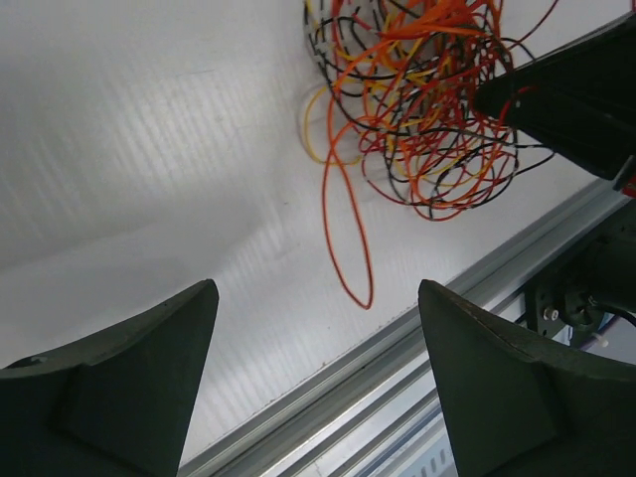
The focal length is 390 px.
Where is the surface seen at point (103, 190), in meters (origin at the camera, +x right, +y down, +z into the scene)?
(-0.082, -0.024, 0.154)

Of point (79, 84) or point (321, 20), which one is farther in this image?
point (321, 20)

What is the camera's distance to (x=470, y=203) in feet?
0.83

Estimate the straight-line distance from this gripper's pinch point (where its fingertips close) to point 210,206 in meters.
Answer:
0.06

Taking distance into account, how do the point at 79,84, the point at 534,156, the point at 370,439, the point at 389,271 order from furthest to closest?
the point at 534,156 → the point at 370,439 → the point at 389,271 → the point at 79,84

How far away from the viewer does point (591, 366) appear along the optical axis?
68mm

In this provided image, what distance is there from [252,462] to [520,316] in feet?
0.83

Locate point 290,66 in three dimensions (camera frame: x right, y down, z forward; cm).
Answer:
(-0.9, -8.5, 17.8)

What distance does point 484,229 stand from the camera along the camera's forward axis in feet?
0.90

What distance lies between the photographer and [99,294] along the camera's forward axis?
0.532ft

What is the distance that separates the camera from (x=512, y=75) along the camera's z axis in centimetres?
18.7

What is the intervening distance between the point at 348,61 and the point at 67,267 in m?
0.16

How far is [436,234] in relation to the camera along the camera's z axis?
251 millimetres

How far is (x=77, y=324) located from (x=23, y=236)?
0.04 meters

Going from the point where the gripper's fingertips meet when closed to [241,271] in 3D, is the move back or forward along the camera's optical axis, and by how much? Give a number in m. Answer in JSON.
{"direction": "forward", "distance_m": 0.041}

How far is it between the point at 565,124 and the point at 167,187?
18.8 cm

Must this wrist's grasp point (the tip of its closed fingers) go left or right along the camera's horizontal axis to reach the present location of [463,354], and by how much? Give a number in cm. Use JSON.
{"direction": "right", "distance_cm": 4.3}

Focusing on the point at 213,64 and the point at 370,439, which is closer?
the point at 213,64

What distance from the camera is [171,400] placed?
10.6 cm

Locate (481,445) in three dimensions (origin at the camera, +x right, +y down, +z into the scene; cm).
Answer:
(4.1, 4.7, 9.1)

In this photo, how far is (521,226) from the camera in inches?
11.78

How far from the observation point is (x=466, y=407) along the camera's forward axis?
100 mm

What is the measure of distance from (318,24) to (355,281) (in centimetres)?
13.6

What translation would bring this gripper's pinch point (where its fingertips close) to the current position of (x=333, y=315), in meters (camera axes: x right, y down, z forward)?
(0.015, 0.021, 0.075)

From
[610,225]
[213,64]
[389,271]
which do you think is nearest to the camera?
[213,64]

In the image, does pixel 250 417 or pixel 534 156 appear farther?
pixel 534 156

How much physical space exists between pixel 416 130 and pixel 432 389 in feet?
0.62
